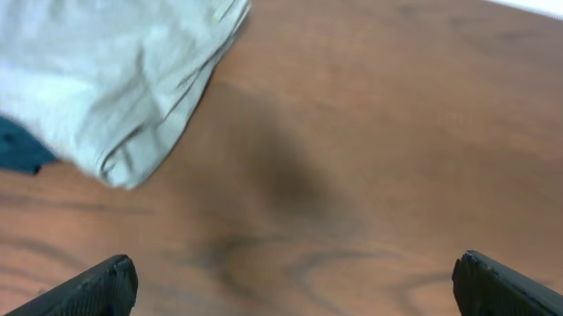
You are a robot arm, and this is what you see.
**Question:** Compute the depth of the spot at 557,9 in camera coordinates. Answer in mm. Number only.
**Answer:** 608

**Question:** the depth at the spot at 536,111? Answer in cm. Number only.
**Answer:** 49.8

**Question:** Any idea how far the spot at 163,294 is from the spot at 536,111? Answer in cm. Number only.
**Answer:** 56.7

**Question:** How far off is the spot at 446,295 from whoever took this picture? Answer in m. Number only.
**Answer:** 0.353

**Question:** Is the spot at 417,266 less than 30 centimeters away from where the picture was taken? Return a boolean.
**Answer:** False

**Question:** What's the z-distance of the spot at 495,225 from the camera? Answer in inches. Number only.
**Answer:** 15.7

